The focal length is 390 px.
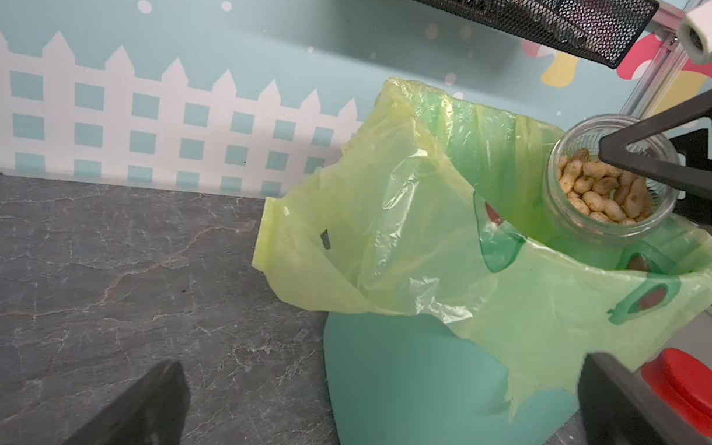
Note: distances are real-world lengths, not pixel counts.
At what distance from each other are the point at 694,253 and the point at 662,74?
62.8 centimetres

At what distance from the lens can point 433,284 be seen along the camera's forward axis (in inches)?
7.56

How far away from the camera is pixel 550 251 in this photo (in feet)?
0.586

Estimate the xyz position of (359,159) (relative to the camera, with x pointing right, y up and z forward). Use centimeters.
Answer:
(0.3, 3.7, 24.0)

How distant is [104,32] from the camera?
0.445 m

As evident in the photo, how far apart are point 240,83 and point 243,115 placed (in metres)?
0.044

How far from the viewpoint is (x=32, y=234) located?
16.68 inches

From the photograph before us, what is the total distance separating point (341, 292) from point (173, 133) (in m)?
0.420

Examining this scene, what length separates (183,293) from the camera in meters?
0.428

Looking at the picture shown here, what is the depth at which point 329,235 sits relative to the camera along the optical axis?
24.6cm

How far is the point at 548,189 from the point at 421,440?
0.183 meters

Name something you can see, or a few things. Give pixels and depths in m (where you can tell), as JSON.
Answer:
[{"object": "peanuts", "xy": [600, 193], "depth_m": 0.265}, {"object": "clear jar", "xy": [600, 230]}]

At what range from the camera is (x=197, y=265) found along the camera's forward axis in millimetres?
459

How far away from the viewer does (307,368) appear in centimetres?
40.8

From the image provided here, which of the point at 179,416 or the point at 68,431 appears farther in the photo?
the point at 68,431

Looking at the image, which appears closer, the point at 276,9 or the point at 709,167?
the point at 709,167

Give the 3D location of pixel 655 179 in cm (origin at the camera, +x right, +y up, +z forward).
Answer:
(18.6, 2.5, 23.1)

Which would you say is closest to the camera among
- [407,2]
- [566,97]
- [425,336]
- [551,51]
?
[425,336]
